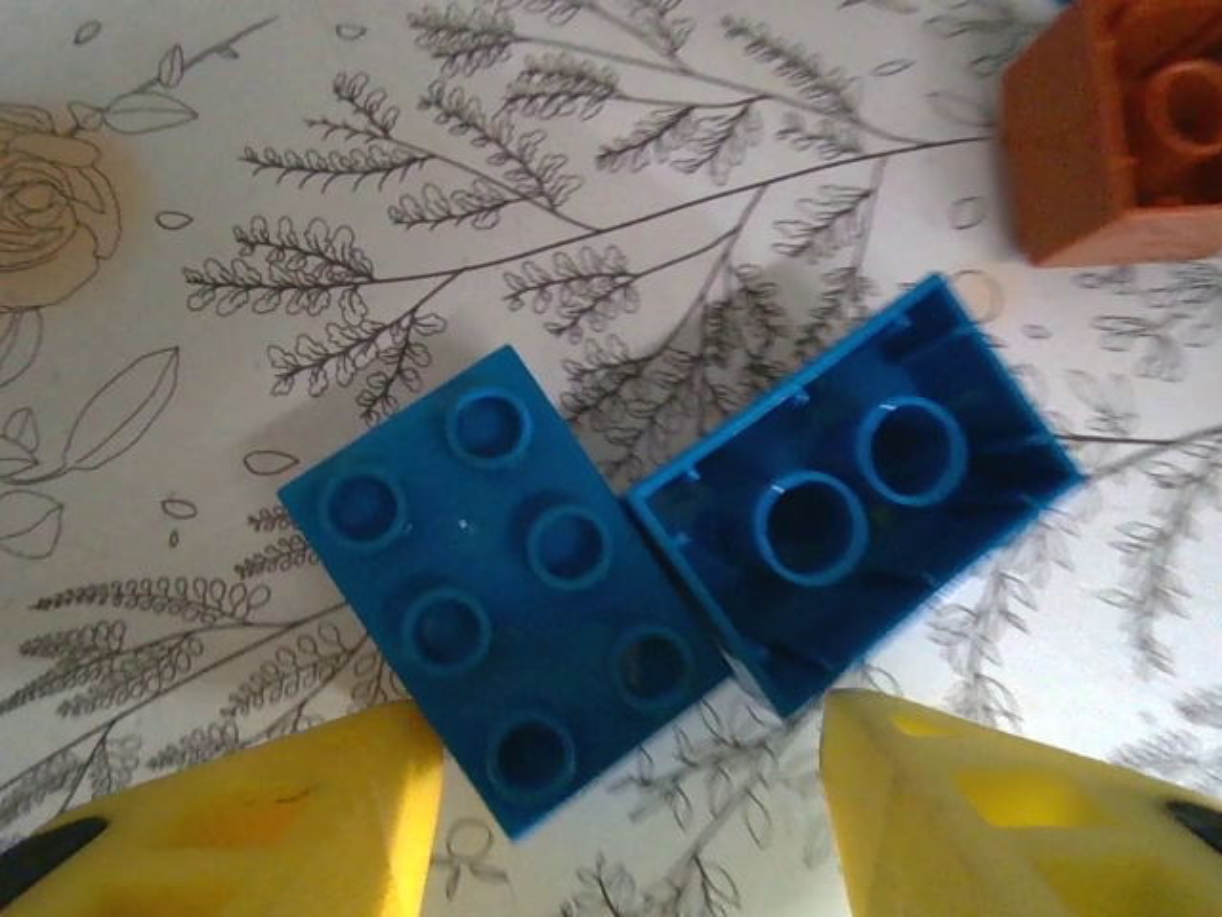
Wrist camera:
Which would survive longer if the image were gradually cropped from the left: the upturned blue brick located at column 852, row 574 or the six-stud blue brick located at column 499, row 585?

The upturned blue brick

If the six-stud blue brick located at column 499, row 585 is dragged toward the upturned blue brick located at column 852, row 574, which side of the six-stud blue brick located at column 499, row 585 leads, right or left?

Right

